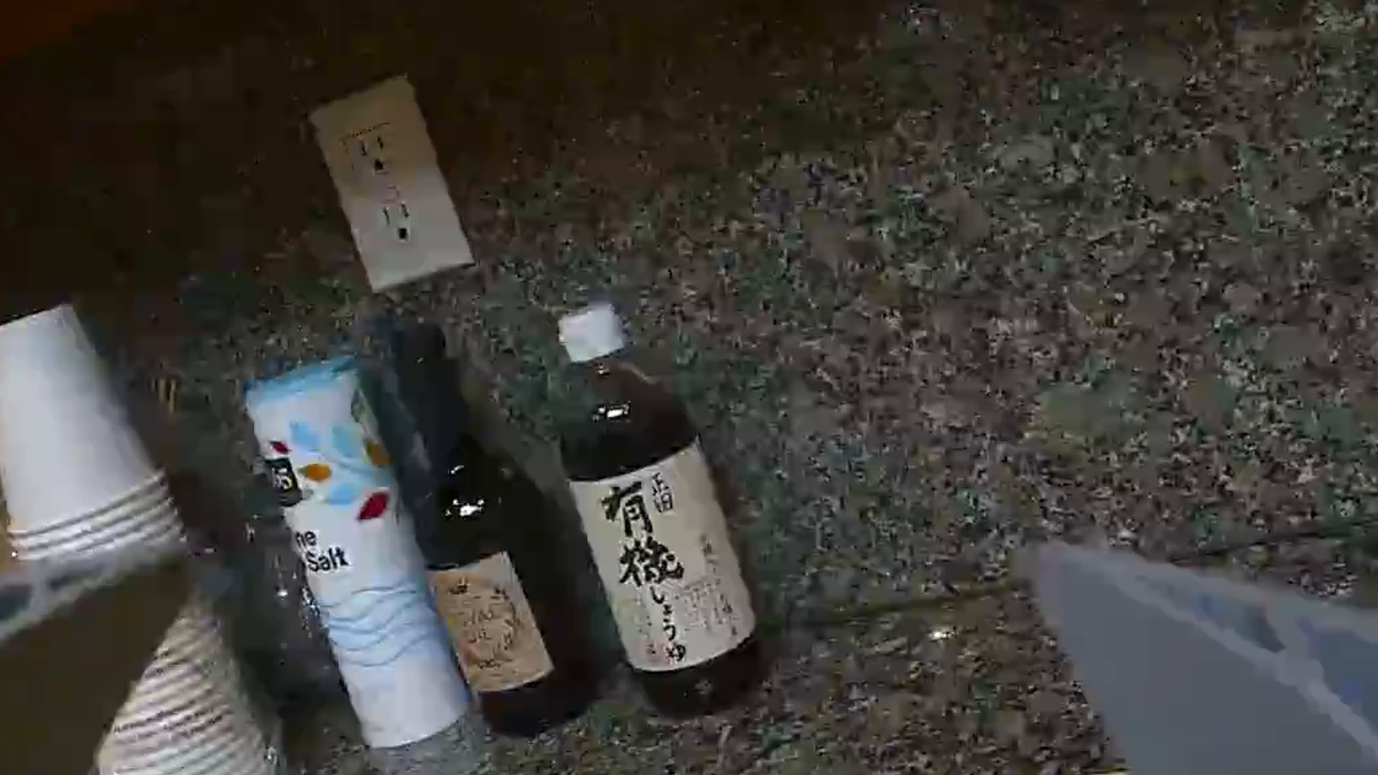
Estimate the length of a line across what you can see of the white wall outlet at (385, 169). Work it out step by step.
Real size ~ 11.0 cm
Edges: (357, 92), (423, 274)
Size in the image = sqrt((423 - 357)**2 + (274 - 92)**2) = 194 px
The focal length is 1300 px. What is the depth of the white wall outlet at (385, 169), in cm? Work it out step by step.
Distance from the camera = focal length * real size / size in the image = 1300 * 11.0 / 194 = 73.7 cm
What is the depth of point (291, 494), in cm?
70.6
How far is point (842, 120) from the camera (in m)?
0.64
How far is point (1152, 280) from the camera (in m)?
0.60
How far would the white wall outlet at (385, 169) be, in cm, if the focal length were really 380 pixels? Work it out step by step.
Distance from the camera = focal length * real size / size in the image = 380 * 11.0 / 194 = 21.5 cm
